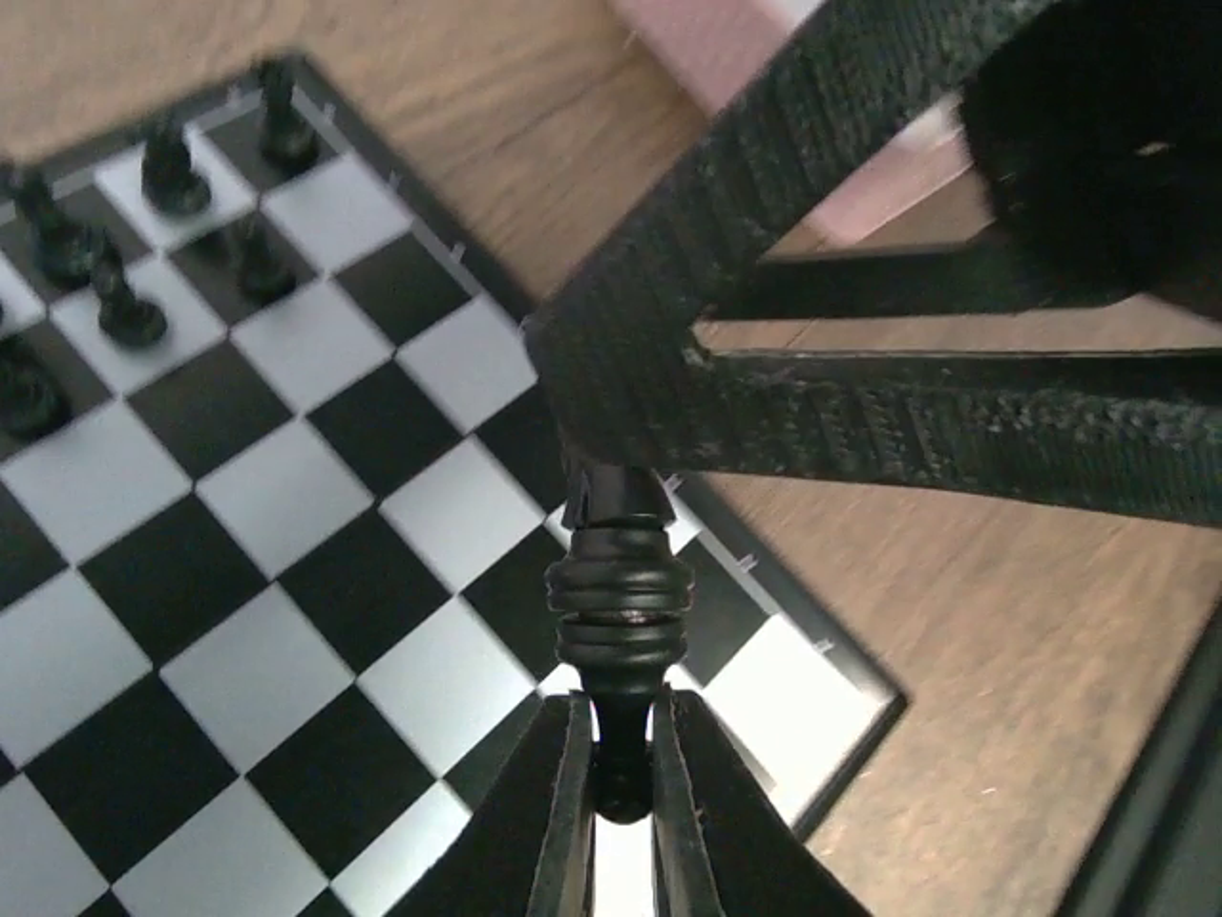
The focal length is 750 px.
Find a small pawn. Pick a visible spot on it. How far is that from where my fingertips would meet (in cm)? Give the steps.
Where the fingertips would meet: pixel (623, 737), depth ≈ 9.5 cm
Small pawn: pixel (134, 323), depth ≈ 19.4 cm
Forward = object depth − fingertip depth = 19.4 − 9.5 = 9.9 cm
Right of the fingertips ≈ -12.7 cm
Down from the fingertips ≈ -7.2 cm
Straight-line distance = √(forward² + right² + down²) = √(9.9² + (-12.7)² + (-7.2)²) = 17.6 cm
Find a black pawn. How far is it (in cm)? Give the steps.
Location: (176, 190)
Edges: (147, 130), (188, 216)
Span in pixels = √((188 − 147)² + (216 − 130)²) = 95 px
Physical span ≈ 2.5 cm
Distance = focal length × physical span ÷ span in pixels = 750 × 2.5 ÷ 95 = 19.7 cm
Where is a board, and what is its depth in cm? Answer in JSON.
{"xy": [281, 535], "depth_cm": 19.1}
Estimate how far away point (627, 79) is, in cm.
29.2
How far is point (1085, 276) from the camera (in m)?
0.11
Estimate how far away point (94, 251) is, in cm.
19.9
